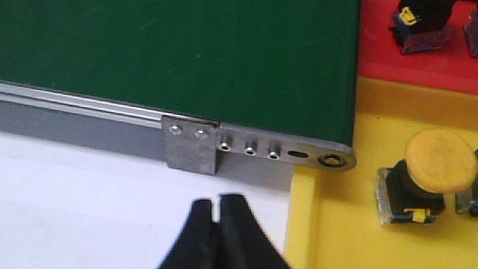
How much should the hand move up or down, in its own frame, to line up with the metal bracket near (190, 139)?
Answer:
down 6.3 cm
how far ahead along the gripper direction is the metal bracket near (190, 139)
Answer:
18.5 cm
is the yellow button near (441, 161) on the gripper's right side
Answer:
yes
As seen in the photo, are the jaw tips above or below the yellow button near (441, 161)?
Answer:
below
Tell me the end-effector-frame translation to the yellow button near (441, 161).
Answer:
right 11.7 cm; down 5.8 cm; forward 14.9 cm
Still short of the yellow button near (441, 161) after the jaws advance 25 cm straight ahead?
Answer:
no
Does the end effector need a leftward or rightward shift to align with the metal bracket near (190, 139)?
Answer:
left
